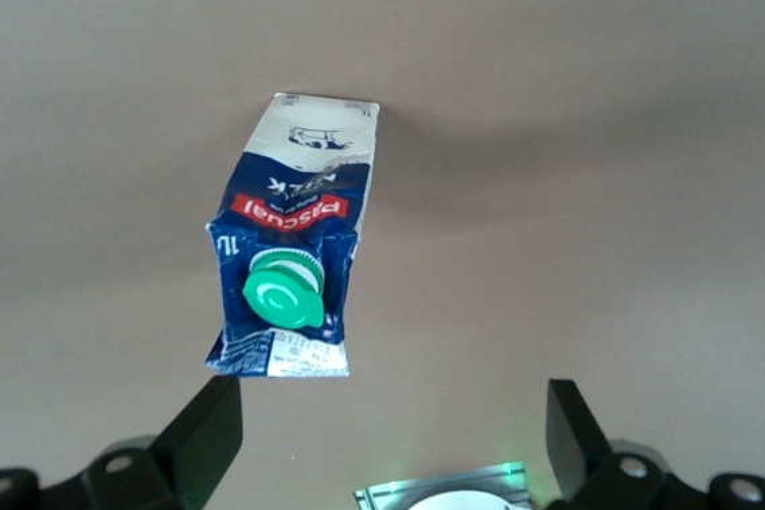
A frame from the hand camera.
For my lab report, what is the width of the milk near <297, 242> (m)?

Just about 0.062 m.

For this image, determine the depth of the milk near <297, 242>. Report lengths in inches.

Its depth is about 8.8 in.

